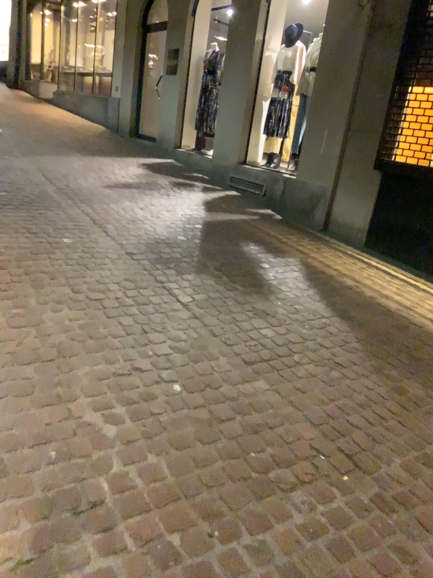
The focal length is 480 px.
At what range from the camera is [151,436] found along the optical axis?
193 centimetres

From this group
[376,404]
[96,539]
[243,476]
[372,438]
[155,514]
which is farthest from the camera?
[376,404]

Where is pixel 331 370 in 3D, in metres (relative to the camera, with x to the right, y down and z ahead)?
(0.64, 0.49, 2.68)

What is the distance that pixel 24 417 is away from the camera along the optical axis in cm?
188

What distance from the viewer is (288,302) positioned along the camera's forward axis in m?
3.47

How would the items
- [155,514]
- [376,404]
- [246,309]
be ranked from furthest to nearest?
[246,309] > [376,404] > [155,514]

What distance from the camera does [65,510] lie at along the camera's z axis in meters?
1.53

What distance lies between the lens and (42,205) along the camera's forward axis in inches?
177

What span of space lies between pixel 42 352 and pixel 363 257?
356 cm

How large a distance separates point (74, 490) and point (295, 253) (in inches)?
132

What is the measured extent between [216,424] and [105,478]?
55cm

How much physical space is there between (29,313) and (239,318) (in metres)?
1.25

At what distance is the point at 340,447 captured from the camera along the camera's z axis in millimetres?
2088

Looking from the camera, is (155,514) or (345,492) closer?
(155,514)

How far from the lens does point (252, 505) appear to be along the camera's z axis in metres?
1.70

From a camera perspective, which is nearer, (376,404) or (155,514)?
(155,514)

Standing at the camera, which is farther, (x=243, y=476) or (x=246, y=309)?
(x=246, y=309)

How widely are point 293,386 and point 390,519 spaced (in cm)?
81

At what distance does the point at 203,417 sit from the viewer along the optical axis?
210 cm

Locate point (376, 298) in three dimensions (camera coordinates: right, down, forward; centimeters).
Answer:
(129, 12, 387)

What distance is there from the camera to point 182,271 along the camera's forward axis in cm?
365

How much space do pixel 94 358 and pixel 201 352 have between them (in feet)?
1.87

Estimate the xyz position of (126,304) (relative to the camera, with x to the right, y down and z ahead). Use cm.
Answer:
(-54, 13, 294)
